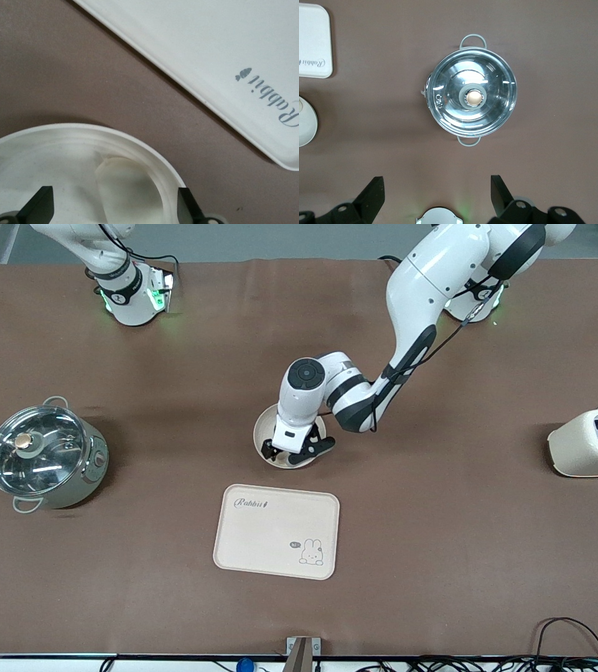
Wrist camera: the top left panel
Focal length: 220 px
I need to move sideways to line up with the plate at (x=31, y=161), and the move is 62 millimeters to the left.
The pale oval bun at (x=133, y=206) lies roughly 14 millimeters from the fingertips.
